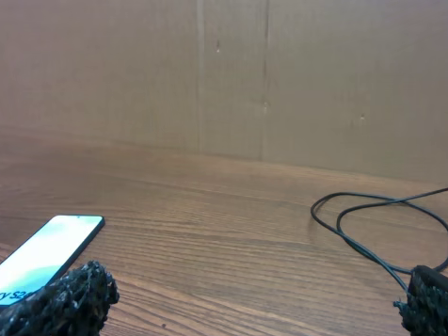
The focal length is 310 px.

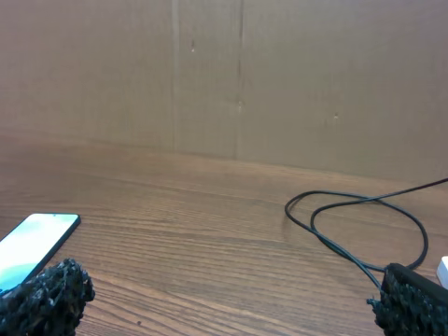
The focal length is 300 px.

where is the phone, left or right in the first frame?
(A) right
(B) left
B
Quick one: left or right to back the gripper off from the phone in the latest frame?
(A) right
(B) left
A
